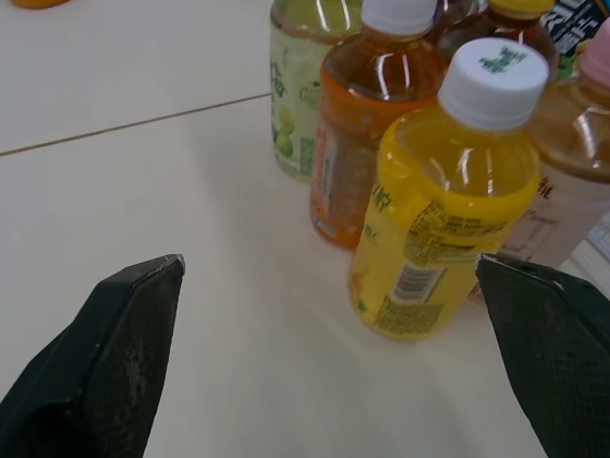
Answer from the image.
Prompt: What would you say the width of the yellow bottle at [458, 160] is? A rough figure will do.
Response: For the yellow bottle at [458, 160], the width is 0.06 m.

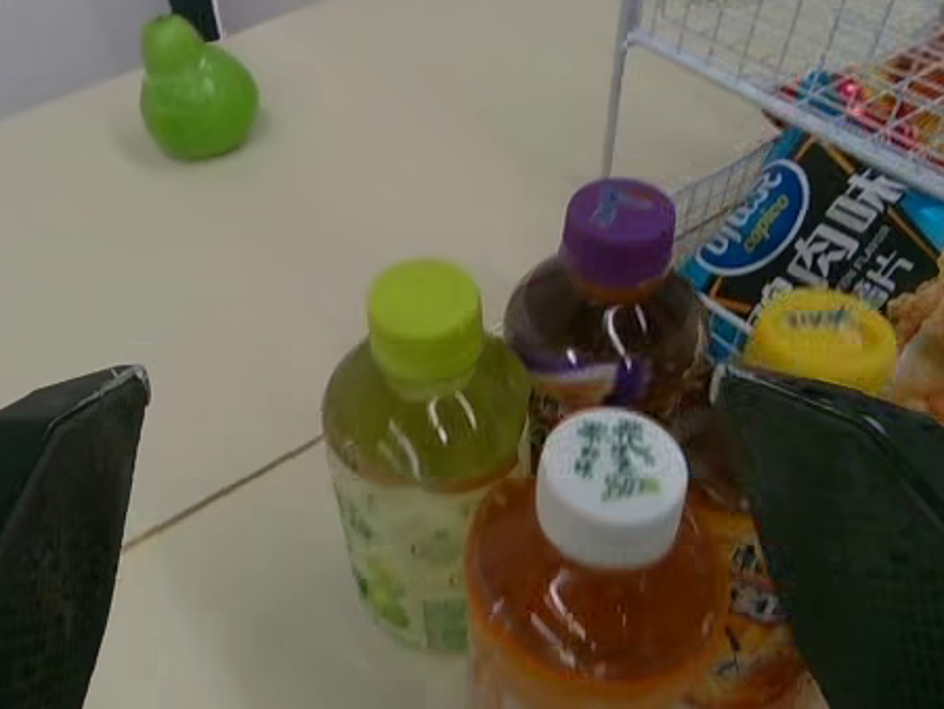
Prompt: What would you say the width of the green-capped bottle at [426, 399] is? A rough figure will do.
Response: For the green-capped bottle at [426, 399], the width is 0.05 m.

